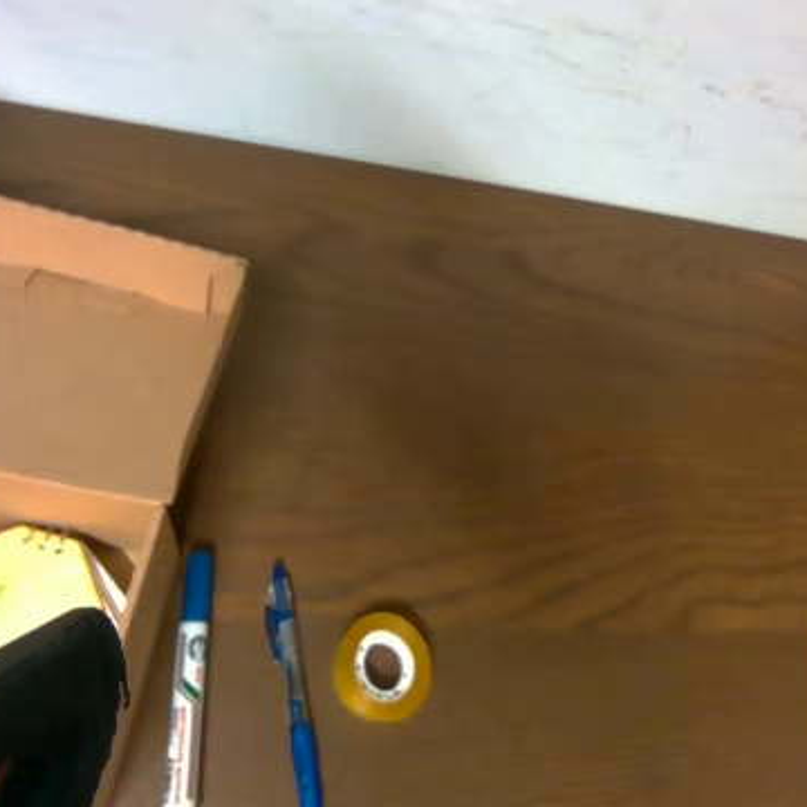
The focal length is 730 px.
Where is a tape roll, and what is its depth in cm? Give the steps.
Location: (379, 693)
Edge pixels: (383, 613), (383, 720)
Size in the image = 720 − 613 = 107 px
True size ≈ 5.7 cm
Depth = focal length × true size / size in the image = 730 × 5.7 / 107 = 38.9 cm
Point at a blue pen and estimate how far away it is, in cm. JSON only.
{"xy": [281, 626], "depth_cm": 41.0}
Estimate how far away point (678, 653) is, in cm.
47.2
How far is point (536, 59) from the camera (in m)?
0.496
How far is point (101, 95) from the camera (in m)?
0.510
